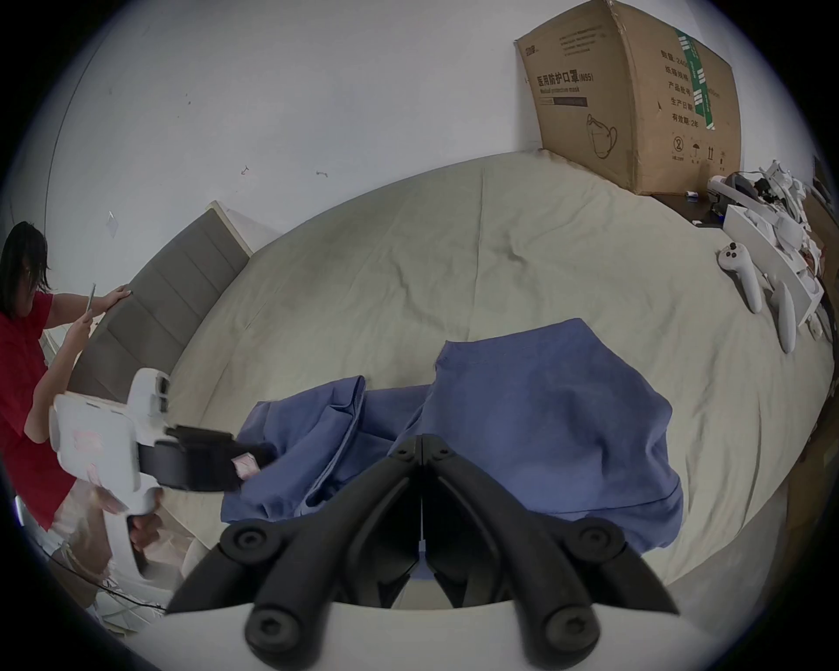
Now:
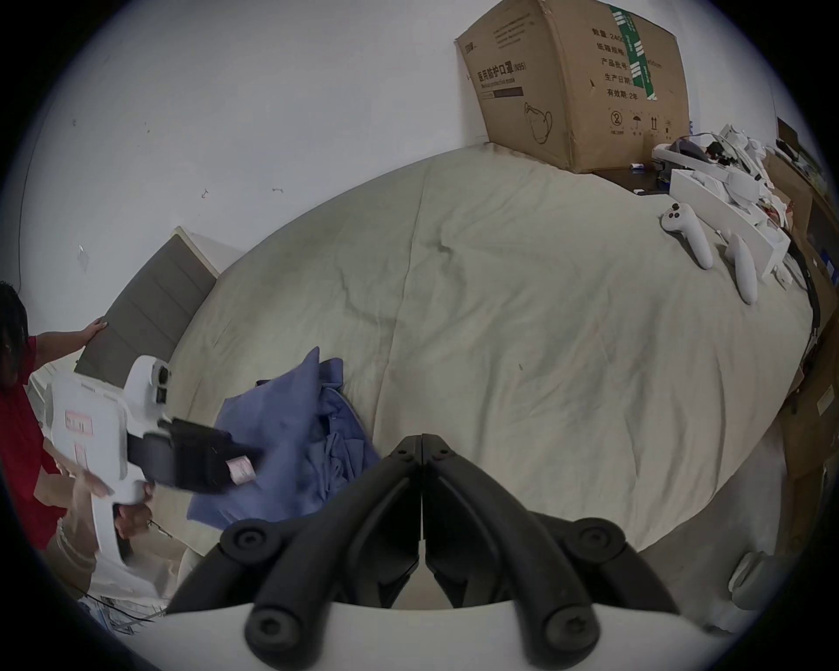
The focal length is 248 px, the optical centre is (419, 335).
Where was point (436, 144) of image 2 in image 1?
[490, 145]
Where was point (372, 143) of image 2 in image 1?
[425, 137]
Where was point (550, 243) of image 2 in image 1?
[622, 267]
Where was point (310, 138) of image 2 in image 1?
[361, 124]
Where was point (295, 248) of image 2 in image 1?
[340, 235]
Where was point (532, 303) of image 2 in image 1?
[611, 330]
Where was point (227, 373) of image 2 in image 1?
[259, 360]
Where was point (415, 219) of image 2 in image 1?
[478, 220]
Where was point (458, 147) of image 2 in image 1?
[511, 150]
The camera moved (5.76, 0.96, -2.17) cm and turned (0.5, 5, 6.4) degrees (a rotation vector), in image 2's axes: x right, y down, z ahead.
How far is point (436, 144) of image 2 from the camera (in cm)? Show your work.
Same point in image 1: (490, 145)
Lens distortion: too large to triangulate
Depth by eye ≈ 82.6 cm
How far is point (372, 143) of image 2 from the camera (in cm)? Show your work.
Same point in image 1: (425, 137)
Lens distortion: too large to triangulate
Depth by eye ≈ 79.2 cm
